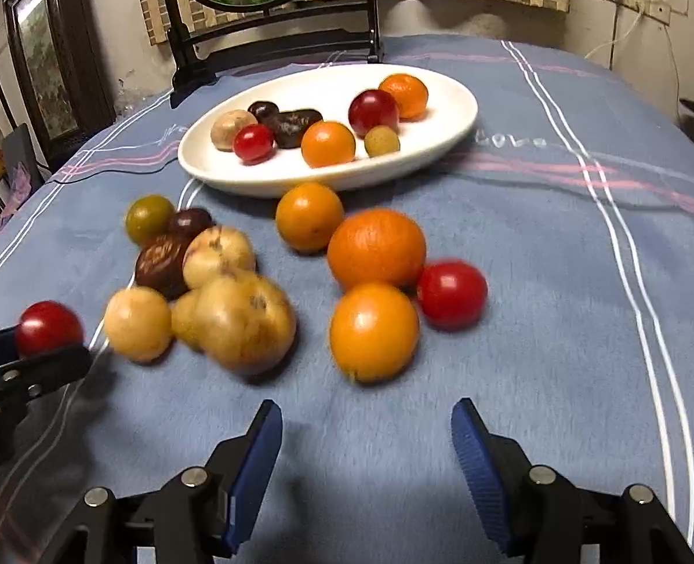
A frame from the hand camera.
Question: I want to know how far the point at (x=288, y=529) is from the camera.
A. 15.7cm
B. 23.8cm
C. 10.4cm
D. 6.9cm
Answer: C. 10.4cm

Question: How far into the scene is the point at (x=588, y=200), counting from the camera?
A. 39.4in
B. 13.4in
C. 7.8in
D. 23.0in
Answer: C. 7.8in

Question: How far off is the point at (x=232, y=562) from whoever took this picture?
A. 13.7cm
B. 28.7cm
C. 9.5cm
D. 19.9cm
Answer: C. 9.5cm

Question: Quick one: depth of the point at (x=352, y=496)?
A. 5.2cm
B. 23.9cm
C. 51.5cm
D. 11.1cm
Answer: D. 11.1cm

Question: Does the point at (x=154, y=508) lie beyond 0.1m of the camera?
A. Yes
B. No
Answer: B. No

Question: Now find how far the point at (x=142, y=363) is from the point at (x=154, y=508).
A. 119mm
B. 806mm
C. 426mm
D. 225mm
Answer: A. 119mm

